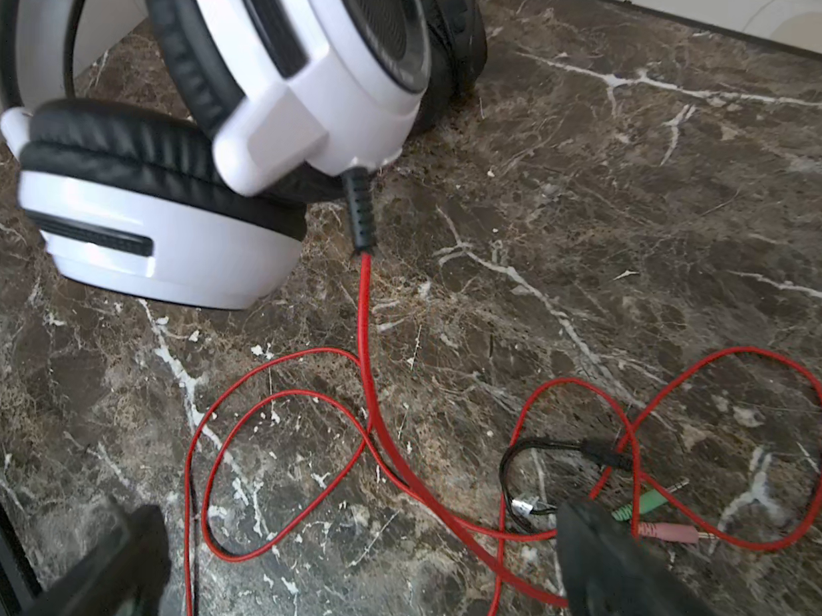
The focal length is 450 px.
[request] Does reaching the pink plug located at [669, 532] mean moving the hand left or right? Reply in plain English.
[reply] In this image, the pink plug located at [669, 532] sits on the gripper's right.
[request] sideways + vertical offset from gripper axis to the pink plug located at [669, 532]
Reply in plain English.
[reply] The in-plane displacement from the gripper axis to the pink plug located at [669, 532] amounts to 17.9 centimetres to the right and 15.8 centimetres down.
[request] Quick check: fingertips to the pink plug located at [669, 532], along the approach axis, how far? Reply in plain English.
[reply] The fingertips would come level with the pink plug located at [669, 532] after a forward move of 10.4 centimetres.
